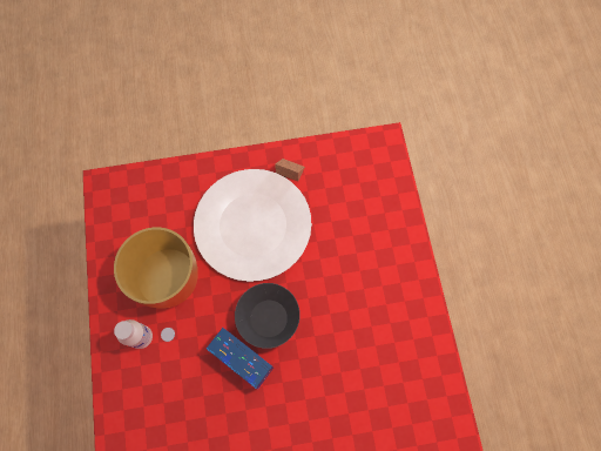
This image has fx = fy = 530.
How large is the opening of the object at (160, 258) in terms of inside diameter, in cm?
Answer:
13 cm
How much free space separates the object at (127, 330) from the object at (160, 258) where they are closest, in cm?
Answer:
3 cm
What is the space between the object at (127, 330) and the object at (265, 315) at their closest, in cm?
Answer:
16 cm
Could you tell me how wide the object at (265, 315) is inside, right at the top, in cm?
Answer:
12 cm
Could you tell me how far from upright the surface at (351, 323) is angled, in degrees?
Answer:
90°
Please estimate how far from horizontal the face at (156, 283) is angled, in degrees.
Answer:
0°
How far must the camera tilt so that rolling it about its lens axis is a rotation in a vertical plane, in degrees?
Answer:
72°
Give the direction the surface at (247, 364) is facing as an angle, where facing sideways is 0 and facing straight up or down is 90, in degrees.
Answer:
90°
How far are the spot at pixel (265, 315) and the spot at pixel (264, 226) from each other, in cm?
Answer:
18 cm
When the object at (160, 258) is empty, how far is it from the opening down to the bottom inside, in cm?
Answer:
10 cm
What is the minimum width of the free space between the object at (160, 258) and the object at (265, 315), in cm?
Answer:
9 cm
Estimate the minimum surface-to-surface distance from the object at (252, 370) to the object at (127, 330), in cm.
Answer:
11 cm
